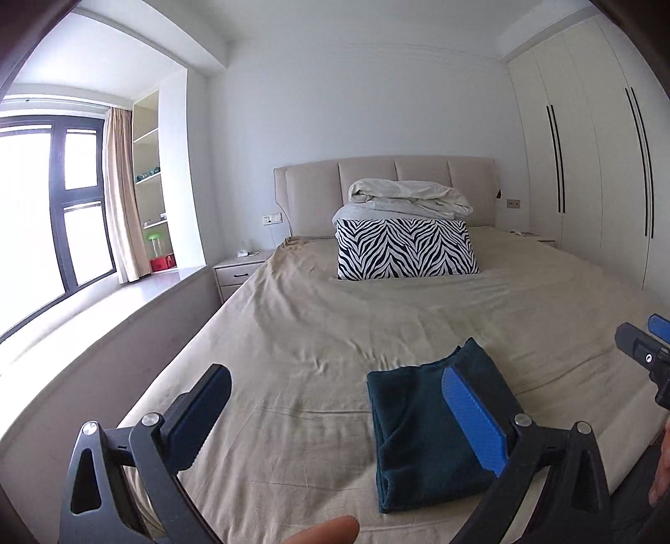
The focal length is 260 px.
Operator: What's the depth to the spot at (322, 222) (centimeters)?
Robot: Approximately 222.5 centimeters.
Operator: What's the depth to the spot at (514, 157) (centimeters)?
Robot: Approximately 185.9 centimeters.
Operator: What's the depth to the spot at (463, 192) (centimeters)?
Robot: Approximately 204.1 centimeters.
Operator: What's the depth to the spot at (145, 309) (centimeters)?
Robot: Approximately 132.6 centimeters.
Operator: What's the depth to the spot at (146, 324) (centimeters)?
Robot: Approximately 132.6 centimeters.
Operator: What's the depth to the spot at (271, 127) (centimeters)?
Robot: Approximately 209.3 centimeters.
